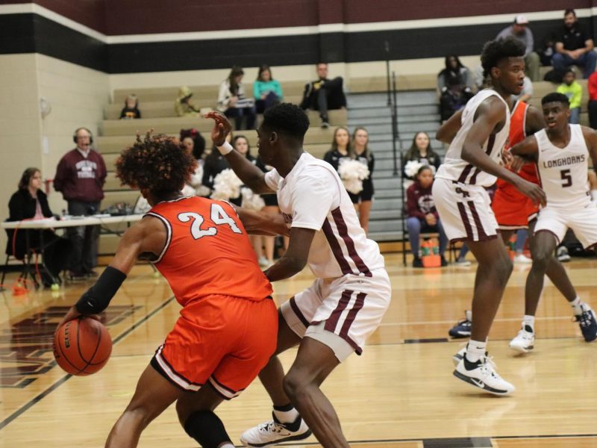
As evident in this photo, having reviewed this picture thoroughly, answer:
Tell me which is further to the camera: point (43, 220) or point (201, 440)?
point (43, 220)

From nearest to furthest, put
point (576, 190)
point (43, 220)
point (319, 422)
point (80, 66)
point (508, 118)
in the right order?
point (319, 422), point (508, 118), point (576, 190), point (43, 220), point (80, 66)

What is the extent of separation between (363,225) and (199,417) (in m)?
7.58

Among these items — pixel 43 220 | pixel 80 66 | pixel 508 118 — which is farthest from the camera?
pixel 80 66

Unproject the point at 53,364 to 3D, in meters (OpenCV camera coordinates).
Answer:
(-1.68, 0.96, 6.04)

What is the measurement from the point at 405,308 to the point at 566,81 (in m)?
7.25

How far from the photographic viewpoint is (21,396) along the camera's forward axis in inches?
204

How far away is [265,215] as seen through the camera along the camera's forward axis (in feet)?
11.8

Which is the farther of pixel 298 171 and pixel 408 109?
pixel 408 109

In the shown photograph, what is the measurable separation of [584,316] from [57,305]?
16.7 feet

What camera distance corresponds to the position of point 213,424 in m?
3.33

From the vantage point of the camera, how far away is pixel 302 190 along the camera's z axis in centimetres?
333

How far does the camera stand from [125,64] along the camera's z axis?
1573 centimetres

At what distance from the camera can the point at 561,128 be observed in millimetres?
5868

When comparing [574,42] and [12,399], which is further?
[574,42]

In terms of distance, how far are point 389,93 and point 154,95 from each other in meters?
4.15

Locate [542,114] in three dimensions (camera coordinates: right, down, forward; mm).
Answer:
(1597, -714, 5755)

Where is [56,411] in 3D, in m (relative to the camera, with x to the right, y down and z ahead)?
(-1.32, 1.02, 4.81)

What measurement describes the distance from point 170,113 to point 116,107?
99 cm

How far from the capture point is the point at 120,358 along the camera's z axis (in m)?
6.08

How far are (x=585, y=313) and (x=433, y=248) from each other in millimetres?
4616

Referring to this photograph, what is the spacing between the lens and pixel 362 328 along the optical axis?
344 centimetres

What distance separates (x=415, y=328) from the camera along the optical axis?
6791mm
